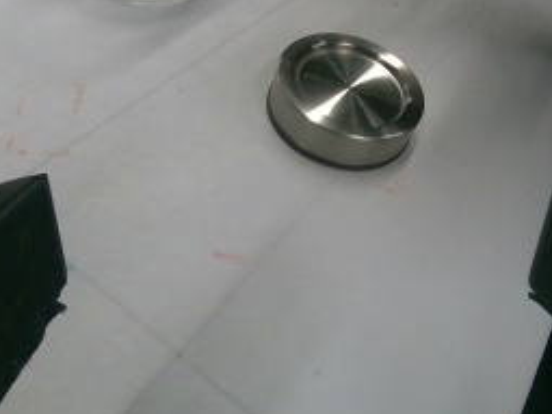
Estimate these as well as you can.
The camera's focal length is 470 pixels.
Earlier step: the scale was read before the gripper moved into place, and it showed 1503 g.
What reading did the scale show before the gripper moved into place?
The scale showed 1503 g.
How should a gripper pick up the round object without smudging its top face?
Close the jaws gently on opposite sides of its rim and lift straight up, keeping off the top.
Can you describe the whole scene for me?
A shiny, round metal object sits on a pale surface marked with faint lines and a few reddish strokes. Dark gripper parts show at the left and right edges, and part of something clear is cut off at the top.
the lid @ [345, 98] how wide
6.8 cm
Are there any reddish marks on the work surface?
Yes, there are a few faint reddish marks on it.
